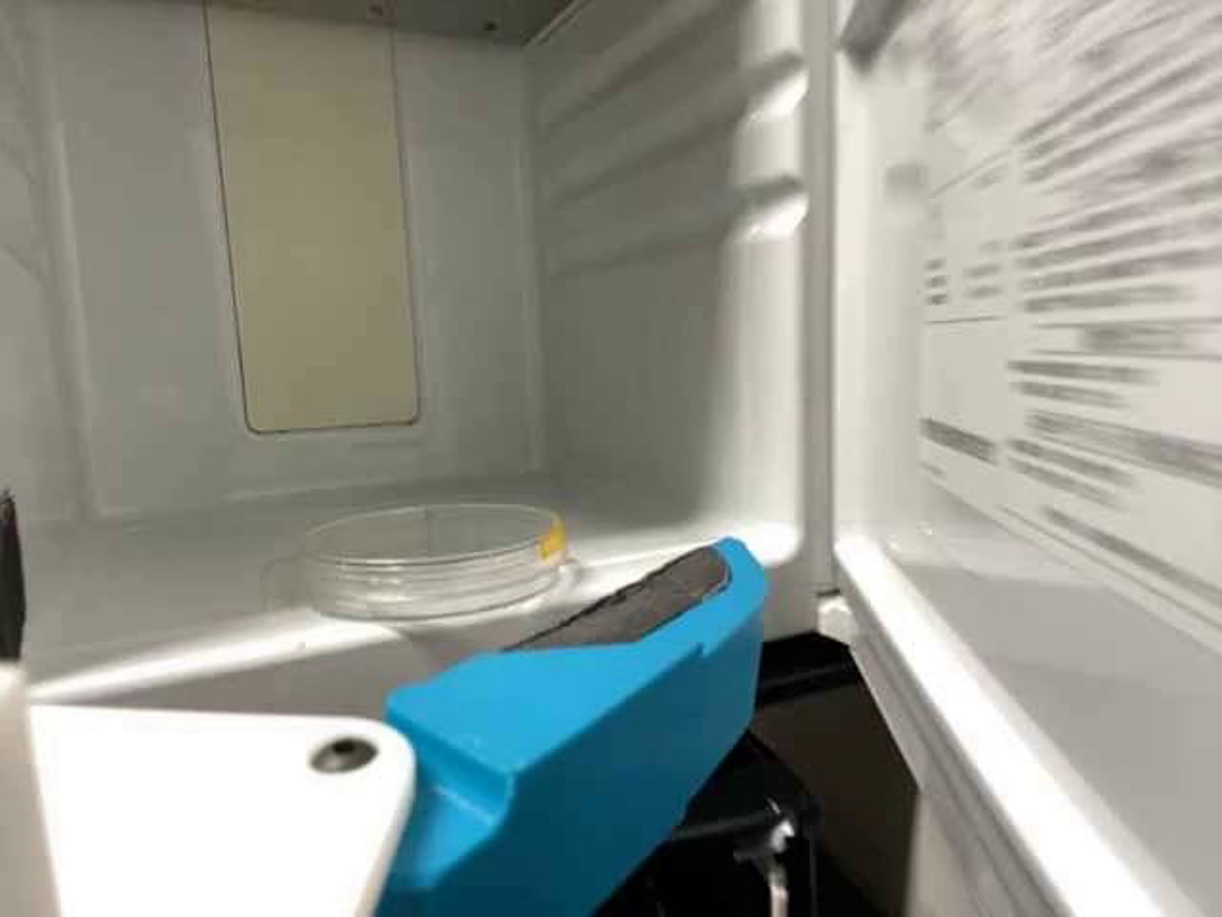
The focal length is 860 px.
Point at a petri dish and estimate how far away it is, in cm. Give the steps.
Location: (430, 572)
Edges: (301, 576), (565, 550)
Apparent size = √((565 − 301)² + (576 − 550)²) = 265 px
True size ≈ 8.7 cm
Distance from the camera = focal length × true size ÷ apparent size = 860 × 8.7 ÷ 265 = 28.2 cm
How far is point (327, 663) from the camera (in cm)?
25.6
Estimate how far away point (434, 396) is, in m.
0.529
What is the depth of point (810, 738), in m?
0.343
